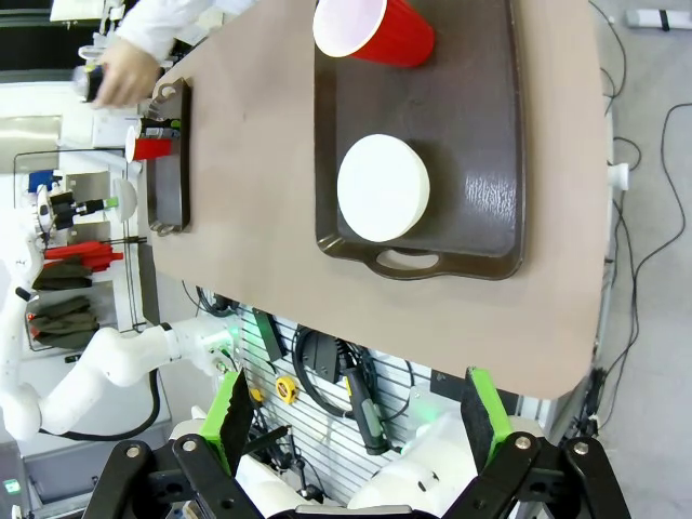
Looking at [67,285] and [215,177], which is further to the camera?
[67,285]

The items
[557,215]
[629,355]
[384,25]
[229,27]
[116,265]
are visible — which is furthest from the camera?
[116,265]

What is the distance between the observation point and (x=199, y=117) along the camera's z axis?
812 millimetres

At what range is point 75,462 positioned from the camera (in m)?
3.331

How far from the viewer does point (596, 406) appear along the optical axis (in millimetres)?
1024

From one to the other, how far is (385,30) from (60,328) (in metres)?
4.564

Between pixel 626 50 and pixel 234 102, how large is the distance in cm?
114.8

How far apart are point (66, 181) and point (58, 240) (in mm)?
685

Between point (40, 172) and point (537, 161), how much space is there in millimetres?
4444

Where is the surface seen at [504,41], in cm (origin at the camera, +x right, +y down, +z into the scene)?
(16.1, -23.0, 33.1)

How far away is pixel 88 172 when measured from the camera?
3.541m

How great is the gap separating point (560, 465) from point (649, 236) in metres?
1.194

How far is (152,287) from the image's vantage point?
3.834 metres

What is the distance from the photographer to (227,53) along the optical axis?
27.77 inches

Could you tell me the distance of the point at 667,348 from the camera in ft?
2.963

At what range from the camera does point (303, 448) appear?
0.944 metres

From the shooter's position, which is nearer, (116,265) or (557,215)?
(557,215)

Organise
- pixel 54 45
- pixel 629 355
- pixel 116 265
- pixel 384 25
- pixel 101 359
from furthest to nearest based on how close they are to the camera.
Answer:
pixel 116 265 > pixel 54 45 > pixel 629 355 > pixel 101 359 > pixel 384 25

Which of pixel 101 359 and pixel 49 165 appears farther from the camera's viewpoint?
pixel 49 165

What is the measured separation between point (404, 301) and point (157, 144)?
801 mm

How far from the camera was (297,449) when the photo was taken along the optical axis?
95.8cm

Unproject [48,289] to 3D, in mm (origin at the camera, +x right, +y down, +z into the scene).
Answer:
(-3215, 234, 3354)

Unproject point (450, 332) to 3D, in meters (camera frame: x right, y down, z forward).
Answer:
(0.118, 0.074, 0.432)
